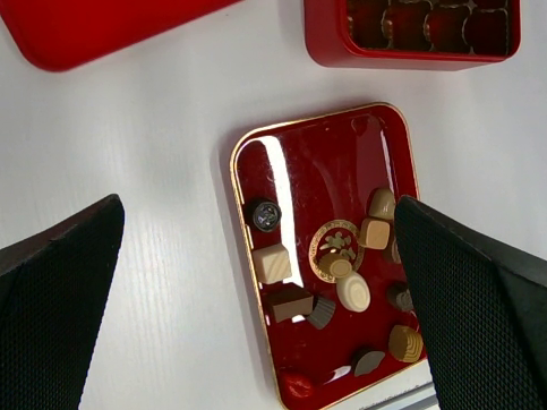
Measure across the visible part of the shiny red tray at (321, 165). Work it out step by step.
Real size ≈ 23.6 cm
Edge pixels: (312, 117), (367, 386)
Apparent size = √((367 - 312)² + (386 - 117)²) = 275 px
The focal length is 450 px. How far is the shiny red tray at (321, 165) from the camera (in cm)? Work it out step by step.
Distance from the camera = focal length × real size / apparent size = 450 × 23.6 / 275 = 38.6 cm
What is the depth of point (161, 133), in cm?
33.0
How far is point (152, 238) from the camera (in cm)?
32.9
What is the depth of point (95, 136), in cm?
31.3
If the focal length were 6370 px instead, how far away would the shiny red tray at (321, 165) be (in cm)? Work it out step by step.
Distance from the camera = focal length × real size / apparent size = 6370 × 23.6 / 275 = 546.7 cm
